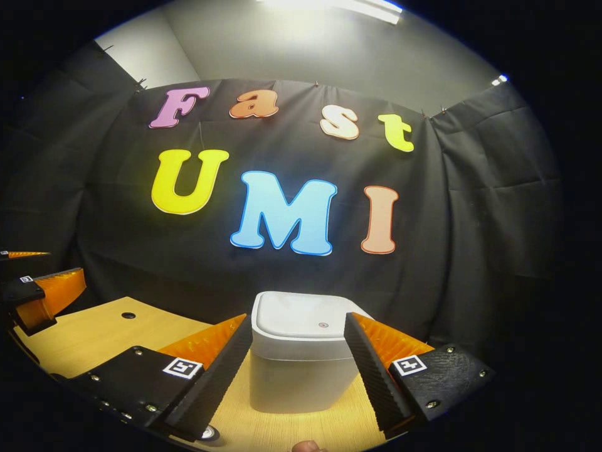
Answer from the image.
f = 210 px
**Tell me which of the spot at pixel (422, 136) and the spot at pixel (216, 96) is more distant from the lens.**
The farther one is the spot at pixel (422, 136).

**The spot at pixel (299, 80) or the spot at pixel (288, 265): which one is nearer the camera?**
Should be the spot at pixel (288, 265).

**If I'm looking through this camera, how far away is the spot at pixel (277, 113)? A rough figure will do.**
It's 728 mm away.

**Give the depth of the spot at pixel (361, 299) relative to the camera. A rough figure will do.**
Approximately 695 mm.

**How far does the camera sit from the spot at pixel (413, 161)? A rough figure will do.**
It's 825 mm away.

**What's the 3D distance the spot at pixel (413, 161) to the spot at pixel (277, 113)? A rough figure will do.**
Looks like 680 mm.

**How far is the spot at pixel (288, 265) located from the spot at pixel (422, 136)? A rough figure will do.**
About 1048 mm.

